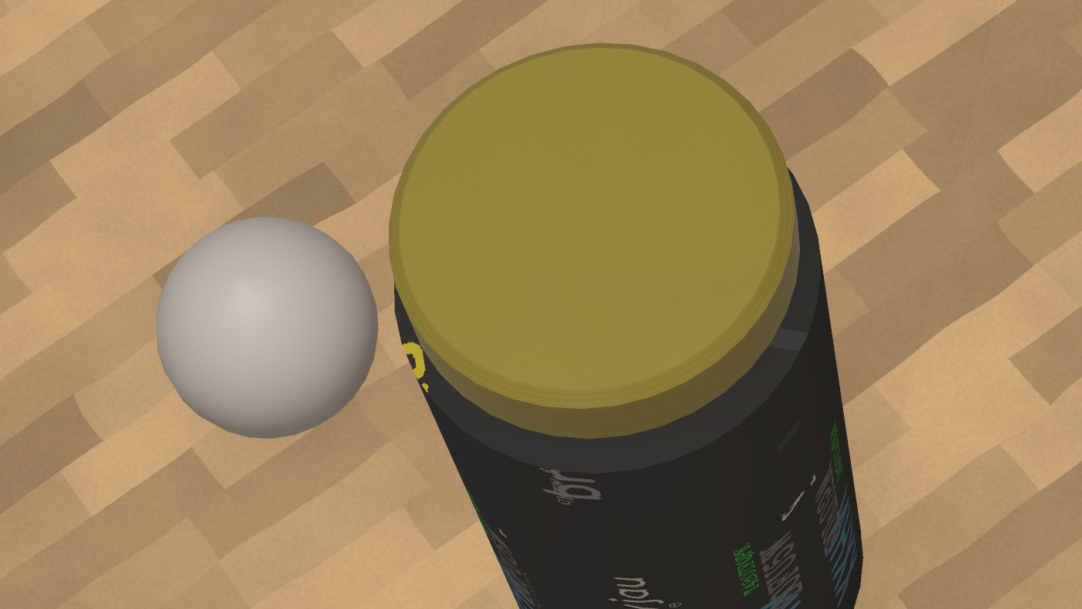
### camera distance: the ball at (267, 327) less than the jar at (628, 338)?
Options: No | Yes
No

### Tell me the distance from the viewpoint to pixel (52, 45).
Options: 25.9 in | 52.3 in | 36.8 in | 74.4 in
25.9 in

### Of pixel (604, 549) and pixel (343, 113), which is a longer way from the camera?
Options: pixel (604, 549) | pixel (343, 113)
pixel (343, 113)

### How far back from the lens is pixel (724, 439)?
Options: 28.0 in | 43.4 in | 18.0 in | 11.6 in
18.0 in

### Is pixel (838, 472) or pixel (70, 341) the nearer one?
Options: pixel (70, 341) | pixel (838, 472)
pixel (838, 472)

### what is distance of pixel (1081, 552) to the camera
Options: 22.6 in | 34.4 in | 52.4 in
22.6 in

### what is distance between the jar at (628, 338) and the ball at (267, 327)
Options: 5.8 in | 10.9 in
5.8 in

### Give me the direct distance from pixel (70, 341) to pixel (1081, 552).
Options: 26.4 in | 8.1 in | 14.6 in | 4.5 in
8.1 in

